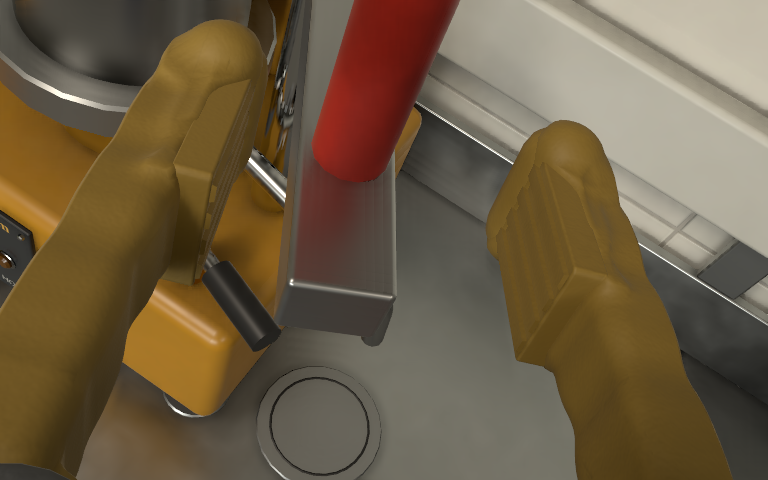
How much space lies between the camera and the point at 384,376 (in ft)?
1.973

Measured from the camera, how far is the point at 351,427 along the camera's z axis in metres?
0.565

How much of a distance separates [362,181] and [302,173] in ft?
0.053

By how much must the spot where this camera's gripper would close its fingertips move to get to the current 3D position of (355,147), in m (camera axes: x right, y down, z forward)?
(-0.007, -0.006, 0.046)

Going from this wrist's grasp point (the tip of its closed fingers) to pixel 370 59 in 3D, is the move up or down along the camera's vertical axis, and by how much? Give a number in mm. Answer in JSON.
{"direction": "up", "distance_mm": 22}

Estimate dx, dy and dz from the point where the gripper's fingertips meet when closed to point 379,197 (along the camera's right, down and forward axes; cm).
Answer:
(-0.2, 0.6, 5.9)

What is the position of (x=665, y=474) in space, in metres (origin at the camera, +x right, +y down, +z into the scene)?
(0.032, 0.027, 0.083)

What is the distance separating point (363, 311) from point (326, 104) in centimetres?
5.3

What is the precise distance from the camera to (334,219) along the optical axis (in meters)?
0.185

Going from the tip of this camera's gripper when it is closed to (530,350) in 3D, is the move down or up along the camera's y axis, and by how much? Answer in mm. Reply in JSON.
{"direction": "down", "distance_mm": 35}

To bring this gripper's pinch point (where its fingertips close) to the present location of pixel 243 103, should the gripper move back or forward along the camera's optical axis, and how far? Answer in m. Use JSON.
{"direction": "back", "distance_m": 0.022}

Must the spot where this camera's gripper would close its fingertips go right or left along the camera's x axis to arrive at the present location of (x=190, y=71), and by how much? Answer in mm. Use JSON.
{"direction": "left", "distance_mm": 31}

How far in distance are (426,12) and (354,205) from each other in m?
0.059

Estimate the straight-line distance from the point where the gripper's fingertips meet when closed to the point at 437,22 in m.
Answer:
0.035

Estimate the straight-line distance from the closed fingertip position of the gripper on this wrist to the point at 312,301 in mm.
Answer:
57

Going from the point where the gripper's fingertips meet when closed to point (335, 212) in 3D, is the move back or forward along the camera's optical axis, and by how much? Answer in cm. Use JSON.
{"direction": "forward", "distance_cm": 5.2}

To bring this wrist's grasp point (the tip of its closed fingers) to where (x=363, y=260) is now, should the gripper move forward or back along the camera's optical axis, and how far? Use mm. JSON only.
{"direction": "forward", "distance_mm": 46}

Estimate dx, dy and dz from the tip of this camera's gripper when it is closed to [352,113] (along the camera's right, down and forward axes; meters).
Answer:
(-0.008, -0.013, 0.038)

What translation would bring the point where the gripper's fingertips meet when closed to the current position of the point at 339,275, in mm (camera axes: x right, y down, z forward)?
(-11, 26, 41)

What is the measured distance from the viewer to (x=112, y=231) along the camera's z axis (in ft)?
0.279
